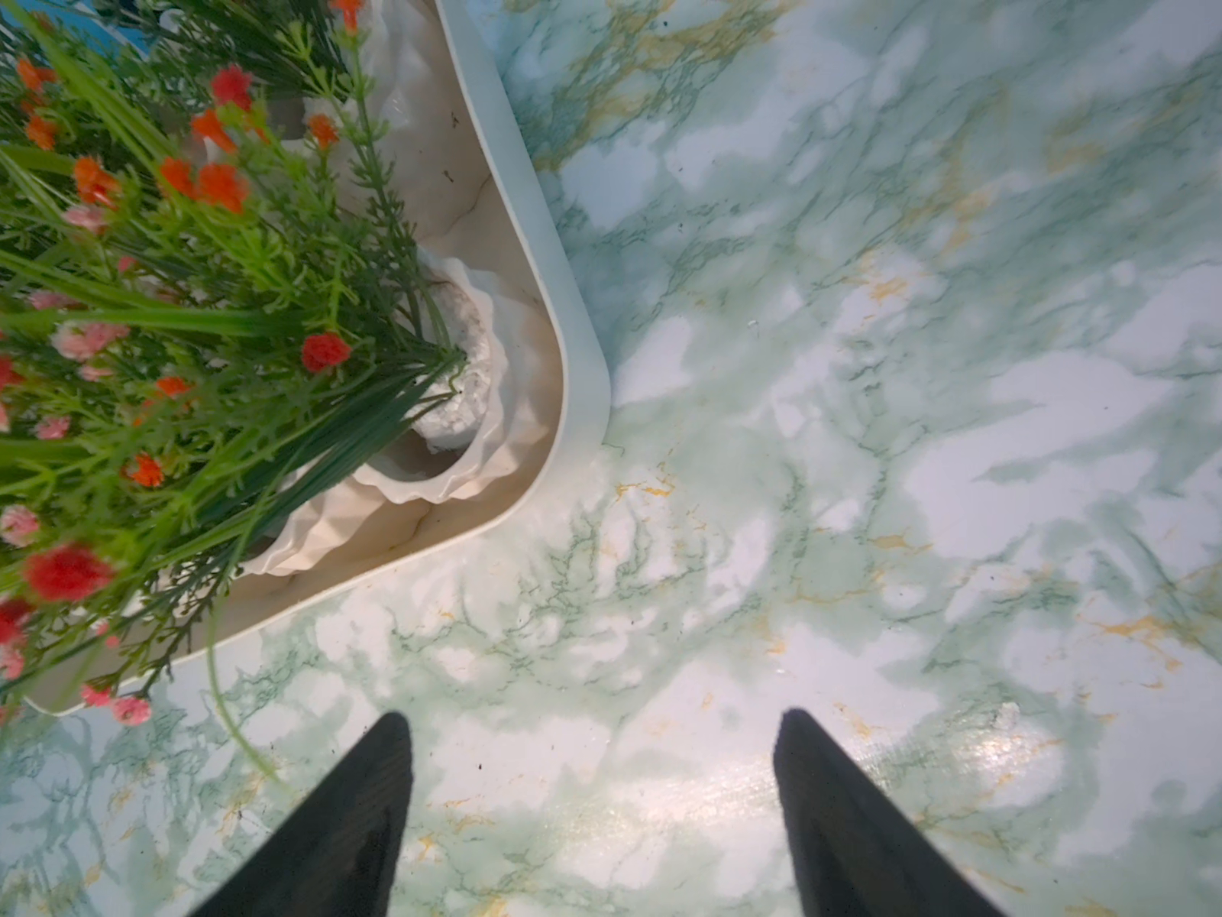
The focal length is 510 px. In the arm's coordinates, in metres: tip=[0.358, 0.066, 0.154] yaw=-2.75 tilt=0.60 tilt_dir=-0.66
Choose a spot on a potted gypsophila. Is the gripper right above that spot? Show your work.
Potted gypsophila: at (177, 348)
Where the gripper would land: (685, 586)
Error right in the picture ≈ -0.104 m
Error up in the picture ≈ 0.074 m
Picture right, in the arm's axes = (cos(yaw), sin(yaw)) = (cos(-2.75), sin(-2.75)) = (-0.924, -0.382)
Picture up, in the arm's axes = (-sin(yaw), cos(yaw)) = (0.382, -0.924)
Move = error right * picture right + error up * picture up = -0.104 * (-0.924, -0.382) + 0.074 * (0.382, -0.924) = (0.124, -0.029) m
New position = tip + move = (0.358, 0.066) + (0.124, -0.029) = (0.482, 0.037) m
Length of the move = sqrt(0.124^2 + (-0.029)^2) = 0.127 m
Lined up (within 0.02 m)? 0.127 >= 0.02, so no
